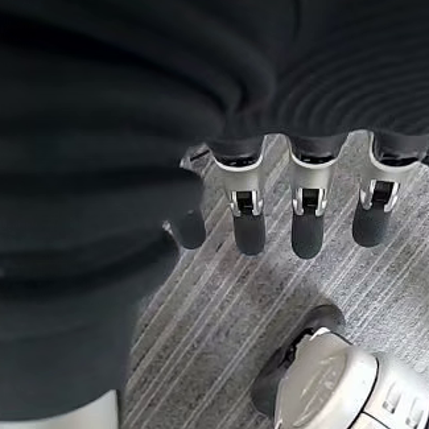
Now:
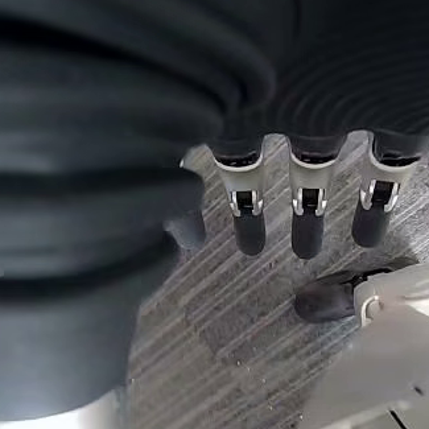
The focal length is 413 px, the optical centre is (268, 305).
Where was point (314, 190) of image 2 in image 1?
on the gripper
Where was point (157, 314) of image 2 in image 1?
hidden
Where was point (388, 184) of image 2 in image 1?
on the gripper
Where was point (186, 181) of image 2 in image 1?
on the gripper
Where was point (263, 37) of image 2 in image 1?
on the gripper
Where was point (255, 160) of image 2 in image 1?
on the gripper
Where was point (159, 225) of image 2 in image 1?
on the gripper
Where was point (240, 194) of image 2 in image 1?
on the gripper
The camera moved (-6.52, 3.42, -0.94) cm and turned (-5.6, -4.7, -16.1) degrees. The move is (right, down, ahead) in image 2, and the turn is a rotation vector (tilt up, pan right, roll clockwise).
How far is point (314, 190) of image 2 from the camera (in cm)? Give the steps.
In image 1: it moves with the camera, so can't triangulate
Depth by eye ≈ 19.6 cm
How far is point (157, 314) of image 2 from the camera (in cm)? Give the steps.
In image 1: hidden, so can't triangulate
Depth by eye ≈ 64.8 cm
